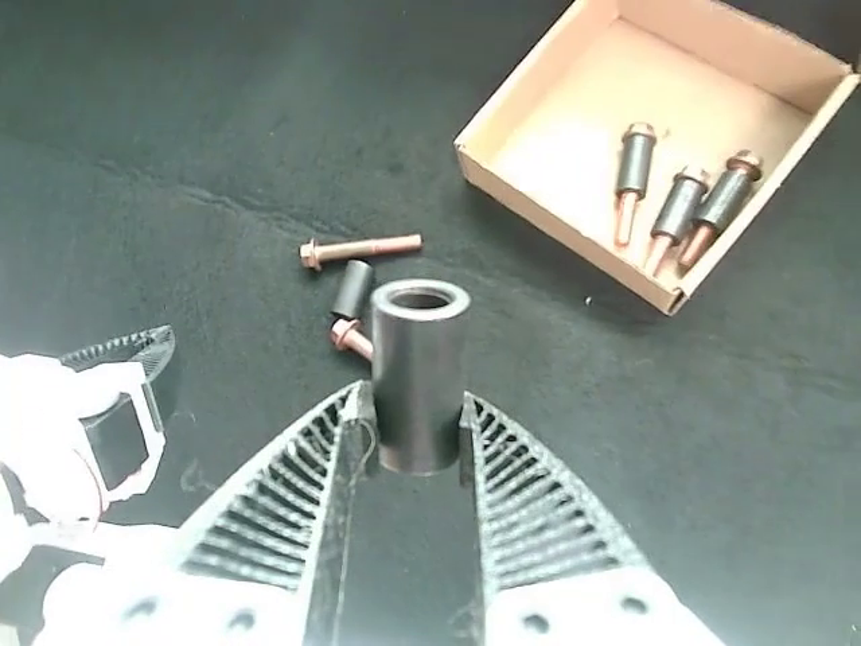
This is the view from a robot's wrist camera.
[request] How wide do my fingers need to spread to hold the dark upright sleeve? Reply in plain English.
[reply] To grasp the dark upright sleeve, the gripper must open about 19 millimetres.
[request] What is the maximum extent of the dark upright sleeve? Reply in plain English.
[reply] The real-world length of the dark upright sleeve comes to approximately 41 millimetres.
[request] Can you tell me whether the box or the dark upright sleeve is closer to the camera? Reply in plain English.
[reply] Of the box and the dark upright sleeve, the lower depth value goes to the dark upright sleeve.
